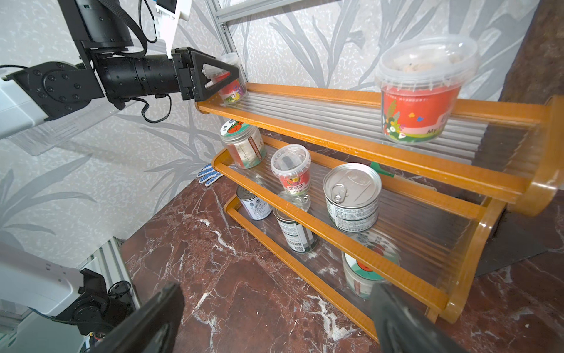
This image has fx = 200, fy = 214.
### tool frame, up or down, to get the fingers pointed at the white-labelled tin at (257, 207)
down

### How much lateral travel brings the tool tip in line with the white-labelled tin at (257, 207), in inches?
1.9in to the left

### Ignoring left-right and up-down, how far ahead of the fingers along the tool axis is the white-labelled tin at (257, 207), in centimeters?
35.6cm

